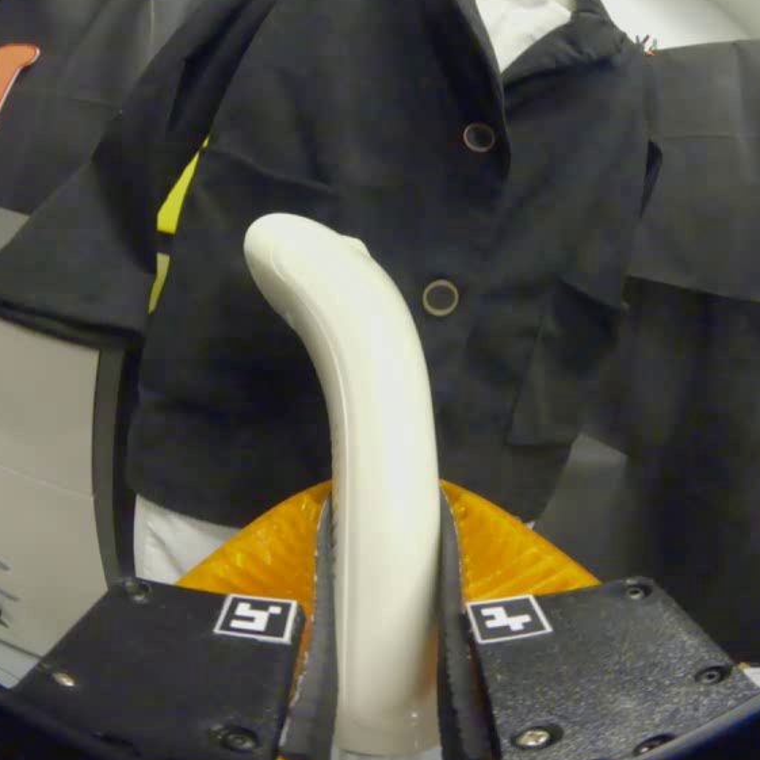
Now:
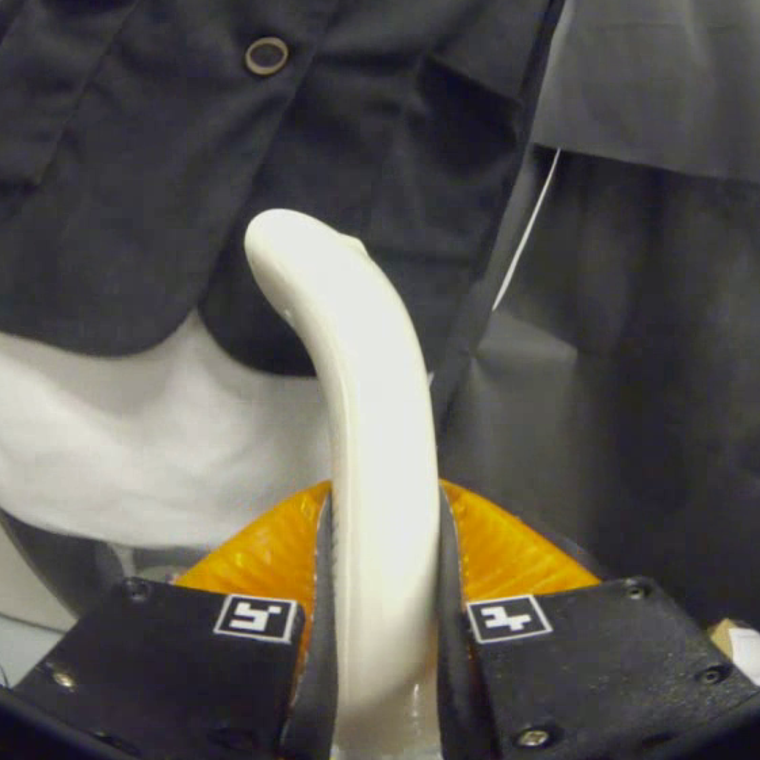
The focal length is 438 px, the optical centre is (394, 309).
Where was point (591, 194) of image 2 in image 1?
[644, 314]
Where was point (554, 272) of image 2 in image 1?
[608, 387]
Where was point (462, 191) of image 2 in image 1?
[574, 388]
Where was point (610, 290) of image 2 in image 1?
[661, 401]
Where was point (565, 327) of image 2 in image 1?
[617, 436]
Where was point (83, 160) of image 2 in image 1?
[286, 411]
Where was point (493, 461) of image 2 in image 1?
hidden
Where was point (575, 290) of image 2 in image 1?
[628, 400]
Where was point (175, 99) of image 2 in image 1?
hidden
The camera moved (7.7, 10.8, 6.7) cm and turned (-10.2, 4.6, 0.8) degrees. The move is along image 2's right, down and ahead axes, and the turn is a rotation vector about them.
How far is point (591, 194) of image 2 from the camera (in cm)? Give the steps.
In image 1: (644, 314)
Lens distortion: too large to triangulate
Depth ≈ 78.6 cm
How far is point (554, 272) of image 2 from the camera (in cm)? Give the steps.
In image 1: (608, 387)
Lens distortion: too large to triangulate
Depth ≈ 87.3 cm
